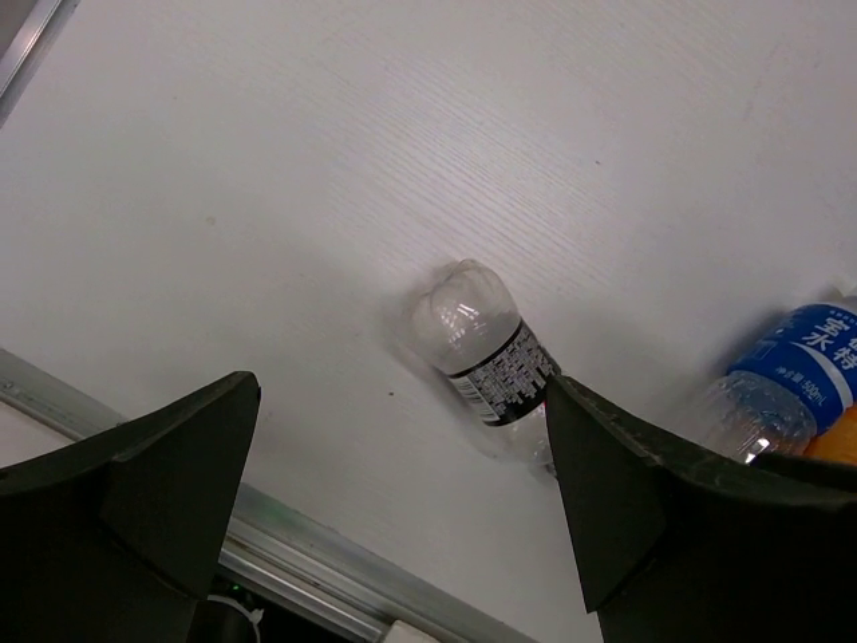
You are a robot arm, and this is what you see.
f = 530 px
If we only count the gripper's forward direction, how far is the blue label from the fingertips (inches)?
4.2
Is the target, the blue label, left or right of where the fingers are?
right
